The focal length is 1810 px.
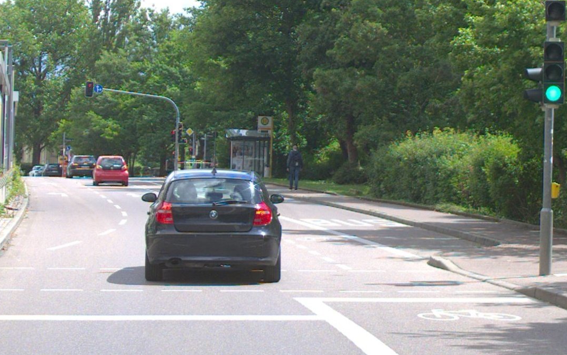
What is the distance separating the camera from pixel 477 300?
66.2 feet

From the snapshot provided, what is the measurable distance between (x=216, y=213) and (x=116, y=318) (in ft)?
14.5

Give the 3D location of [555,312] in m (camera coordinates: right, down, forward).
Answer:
(2.79, 1.38, 18.66)

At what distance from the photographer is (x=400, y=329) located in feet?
54.4

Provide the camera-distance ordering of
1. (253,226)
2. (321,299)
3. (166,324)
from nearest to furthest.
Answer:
(166,324), (321,299), (253,226)

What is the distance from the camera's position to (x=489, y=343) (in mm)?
15518

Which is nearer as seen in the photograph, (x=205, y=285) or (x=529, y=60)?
(x=205, y=285)

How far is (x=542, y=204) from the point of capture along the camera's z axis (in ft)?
145

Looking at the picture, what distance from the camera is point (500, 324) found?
1725 cm

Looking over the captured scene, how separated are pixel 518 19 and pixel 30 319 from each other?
18.4m

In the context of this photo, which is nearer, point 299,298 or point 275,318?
point 275,318

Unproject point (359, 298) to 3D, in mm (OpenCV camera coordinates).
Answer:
(855, 1350, 20358)

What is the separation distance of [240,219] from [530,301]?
3617mm

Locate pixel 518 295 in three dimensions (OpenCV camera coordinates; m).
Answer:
(2.74, 1.36, 21.19)

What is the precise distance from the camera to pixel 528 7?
33.9m

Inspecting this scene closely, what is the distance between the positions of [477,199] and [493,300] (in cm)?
3190

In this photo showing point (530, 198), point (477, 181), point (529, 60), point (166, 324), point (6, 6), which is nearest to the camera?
point (166, 324)

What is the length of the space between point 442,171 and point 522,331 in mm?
37606

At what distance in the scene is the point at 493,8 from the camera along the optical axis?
35.9 metres

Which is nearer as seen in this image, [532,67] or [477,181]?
[532,67]

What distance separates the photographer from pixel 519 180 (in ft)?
143

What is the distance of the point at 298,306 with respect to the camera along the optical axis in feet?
62.6

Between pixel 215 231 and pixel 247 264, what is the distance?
0.55m
